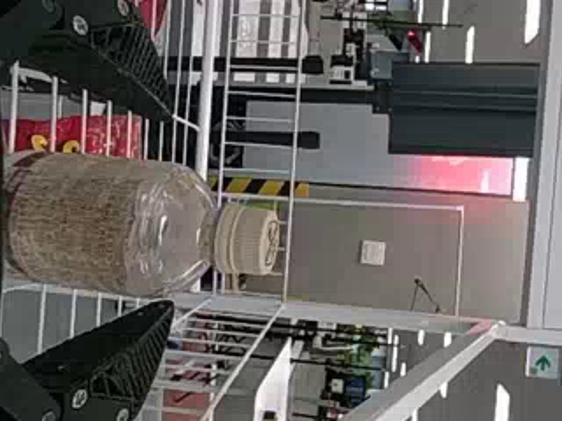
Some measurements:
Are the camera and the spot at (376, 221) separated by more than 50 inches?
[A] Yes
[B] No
[A]
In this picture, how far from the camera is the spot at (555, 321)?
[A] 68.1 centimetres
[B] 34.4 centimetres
[B]
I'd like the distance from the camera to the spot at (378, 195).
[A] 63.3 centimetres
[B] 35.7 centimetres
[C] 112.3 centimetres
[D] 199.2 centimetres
[D]
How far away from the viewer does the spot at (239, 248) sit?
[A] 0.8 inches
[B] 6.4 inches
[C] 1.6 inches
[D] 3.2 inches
[B]
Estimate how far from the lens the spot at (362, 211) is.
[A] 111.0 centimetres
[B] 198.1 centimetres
[B]
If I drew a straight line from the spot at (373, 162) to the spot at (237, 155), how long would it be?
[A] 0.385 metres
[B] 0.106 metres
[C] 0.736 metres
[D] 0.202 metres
[C]
